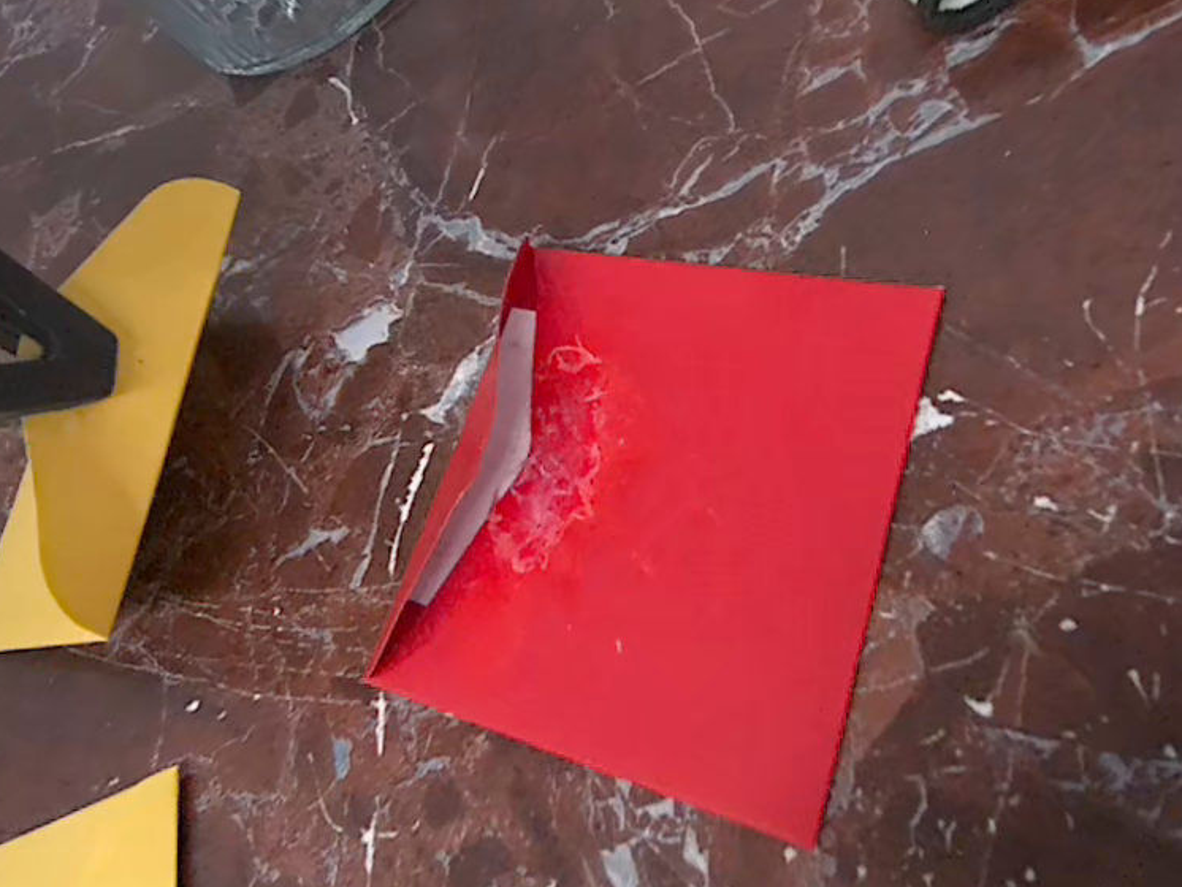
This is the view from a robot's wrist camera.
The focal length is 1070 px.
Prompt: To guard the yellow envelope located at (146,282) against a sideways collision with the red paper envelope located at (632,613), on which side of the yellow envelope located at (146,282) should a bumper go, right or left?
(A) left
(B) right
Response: B

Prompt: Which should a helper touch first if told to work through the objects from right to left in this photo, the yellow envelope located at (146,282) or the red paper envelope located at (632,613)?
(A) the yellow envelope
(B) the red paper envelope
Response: B

